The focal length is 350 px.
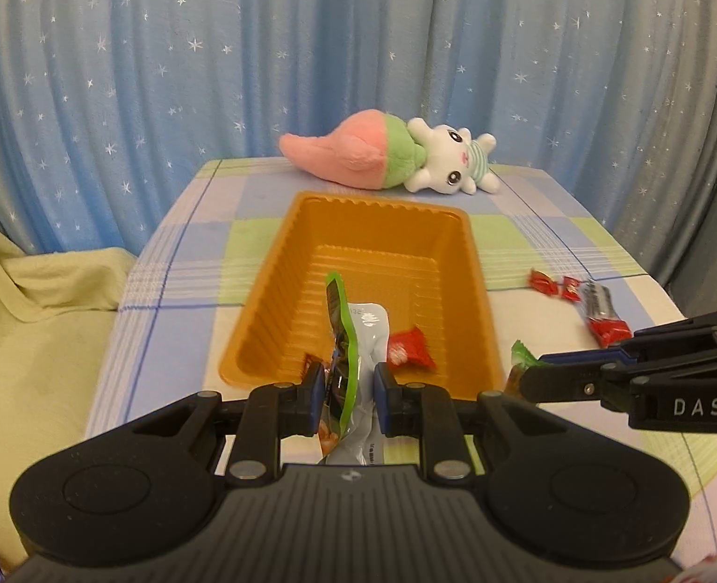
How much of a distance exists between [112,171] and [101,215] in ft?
0.600

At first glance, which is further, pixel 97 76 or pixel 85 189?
pixel 85 189

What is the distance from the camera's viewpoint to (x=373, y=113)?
0.520 m

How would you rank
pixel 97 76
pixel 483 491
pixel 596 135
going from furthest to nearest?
pixel 596 135 > pixel 97 76 > pixel 483 491

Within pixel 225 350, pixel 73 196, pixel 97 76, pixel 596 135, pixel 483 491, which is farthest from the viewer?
pixel 596 135

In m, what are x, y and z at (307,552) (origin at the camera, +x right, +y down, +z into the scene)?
(-0.007, 0.039, 0.041)

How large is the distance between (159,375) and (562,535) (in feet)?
1.123

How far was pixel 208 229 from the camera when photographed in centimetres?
46.9

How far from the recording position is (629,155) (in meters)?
0.714

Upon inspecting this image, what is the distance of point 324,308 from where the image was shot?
0.368m

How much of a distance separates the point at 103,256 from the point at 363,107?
0.732 metres

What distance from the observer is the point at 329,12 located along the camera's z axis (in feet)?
1.811

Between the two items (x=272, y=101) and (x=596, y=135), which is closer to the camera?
(x=272, y=101)

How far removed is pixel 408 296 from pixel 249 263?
0.651 feet

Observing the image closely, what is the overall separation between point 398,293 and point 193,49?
643mm

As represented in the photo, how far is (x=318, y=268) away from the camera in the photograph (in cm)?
41.3

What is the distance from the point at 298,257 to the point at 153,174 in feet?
1.986

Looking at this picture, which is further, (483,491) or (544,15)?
(544,15)

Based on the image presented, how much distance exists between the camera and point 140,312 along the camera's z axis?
348 millimetres

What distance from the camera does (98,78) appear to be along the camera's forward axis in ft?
1.614

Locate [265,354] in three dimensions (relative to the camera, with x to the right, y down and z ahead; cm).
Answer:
(-8.0, 5.5, 29.1)

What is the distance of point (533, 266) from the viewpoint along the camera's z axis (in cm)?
44.7

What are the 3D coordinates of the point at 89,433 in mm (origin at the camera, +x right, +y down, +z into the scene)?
(-250, 134, 233)
